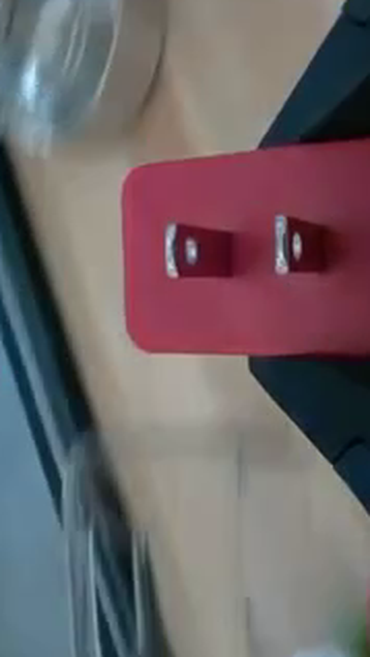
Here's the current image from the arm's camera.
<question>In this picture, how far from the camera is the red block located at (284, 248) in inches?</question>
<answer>3.1 inches</answer>
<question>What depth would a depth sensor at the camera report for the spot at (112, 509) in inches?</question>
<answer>16.5 inches</answer>
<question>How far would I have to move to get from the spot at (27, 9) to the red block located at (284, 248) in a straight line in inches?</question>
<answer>12.9 inches</answer>
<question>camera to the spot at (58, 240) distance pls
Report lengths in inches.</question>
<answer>17.5 inches</answer>
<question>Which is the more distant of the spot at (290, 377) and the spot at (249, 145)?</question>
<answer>the spot at (249, 145)</answer>
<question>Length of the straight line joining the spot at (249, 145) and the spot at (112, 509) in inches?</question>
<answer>9.3 inches</answer>
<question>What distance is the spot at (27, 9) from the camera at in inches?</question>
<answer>13.8 inches</answer>
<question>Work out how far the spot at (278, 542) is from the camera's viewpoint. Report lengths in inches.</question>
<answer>13.6 inches</answer>
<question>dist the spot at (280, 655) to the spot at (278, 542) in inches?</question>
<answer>2.4 inches</answer>
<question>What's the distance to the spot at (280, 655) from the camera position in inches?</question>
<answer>13.8 inches</answer>
